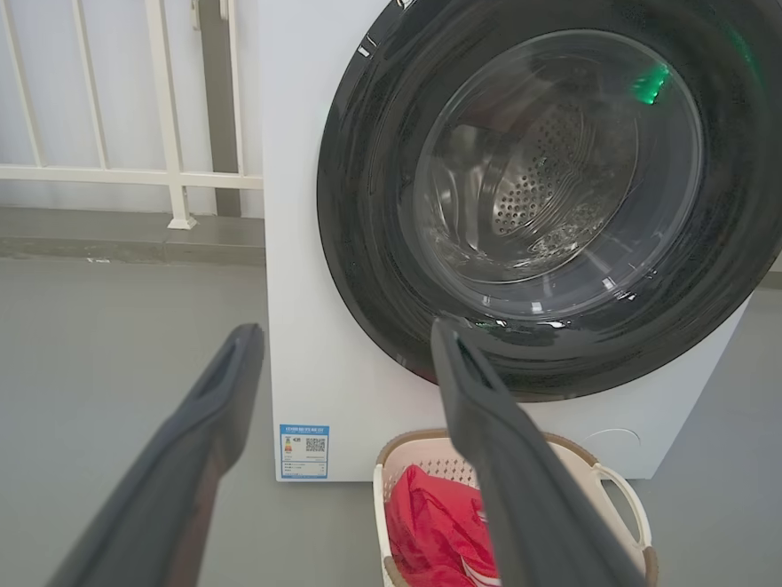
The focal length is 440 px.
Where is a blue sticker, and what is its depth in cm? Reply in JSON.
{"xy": [304, 439], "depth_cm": 55.7}
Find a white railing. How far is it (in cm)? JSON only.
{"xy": [75, 175], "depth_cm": 106.6}
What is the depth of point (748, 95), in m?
0.37
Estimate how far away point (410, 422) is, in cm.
55.7
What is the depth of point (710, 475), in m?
0.67
